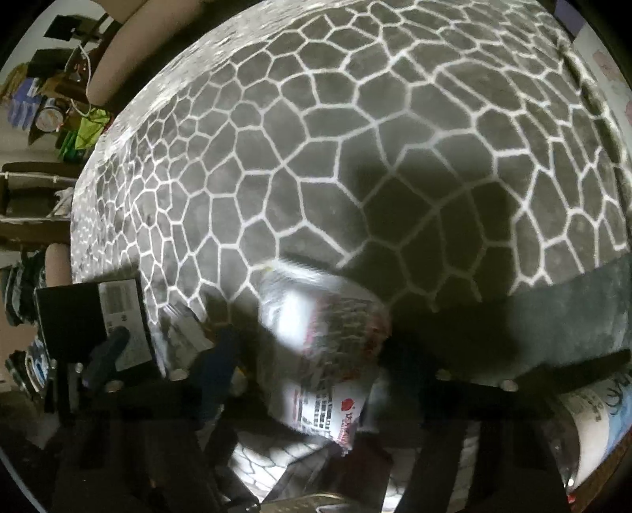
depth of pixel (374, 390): 12.2 cm
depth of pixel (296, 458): 14.5 cm
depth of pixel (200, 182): 16.3 cm
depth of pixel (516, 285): 9.1 cm
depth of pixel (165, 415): 5.3 cm
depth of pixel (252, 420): 15.7 cm
